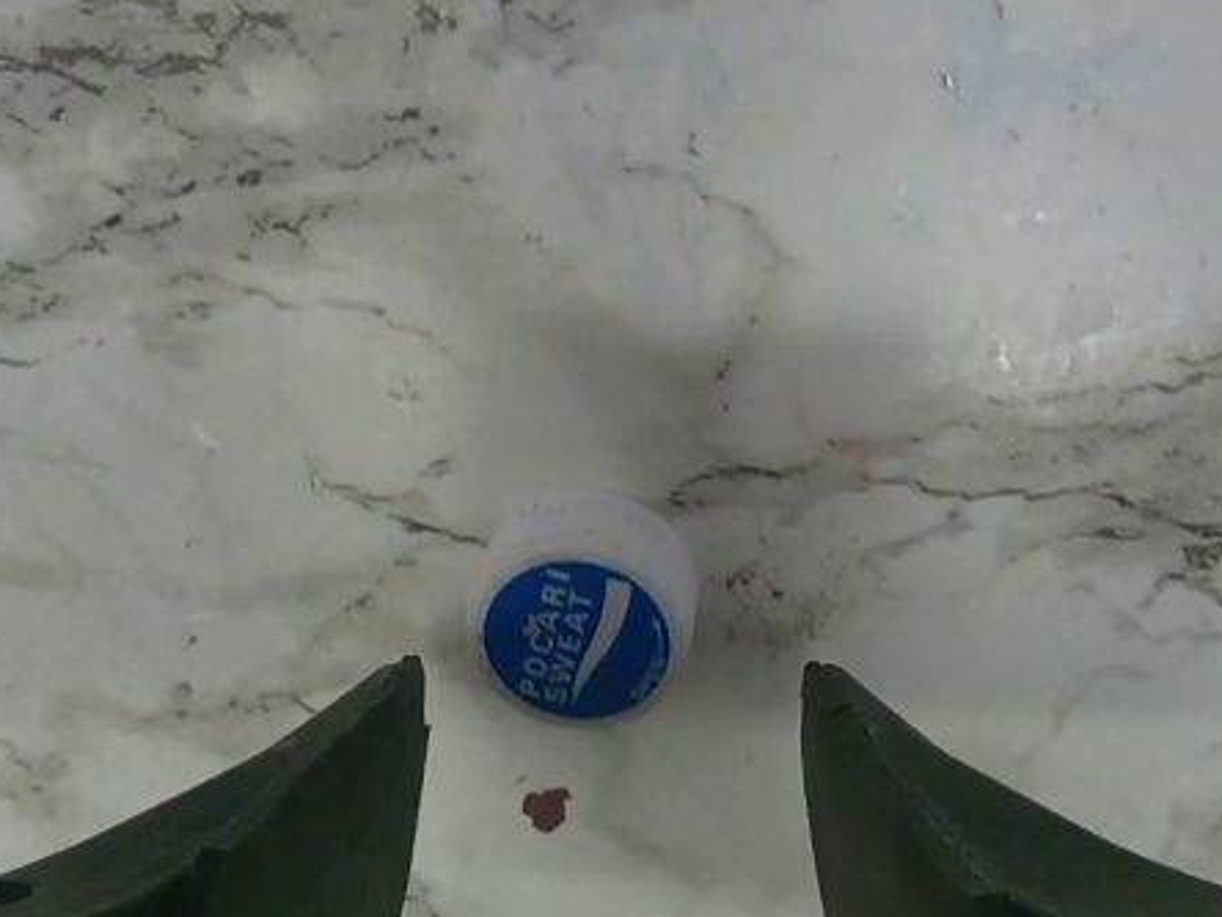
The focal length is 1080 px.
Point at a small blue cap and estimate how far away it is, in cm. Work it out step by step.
Position in the image: (573, 637)
Endpoints: (483, 641), (670, 641)
Apparent size = 670 − 483 = 187 px
True size ≈ 2.5 cm
Distance from the camera = focal length × true size / apparent size = 1080 × 2.5 / 187 = 14.4 cm
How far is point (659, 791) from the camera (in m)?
0.172
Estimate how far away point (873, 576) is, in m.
0.151
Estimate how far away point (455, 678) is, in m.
0.165
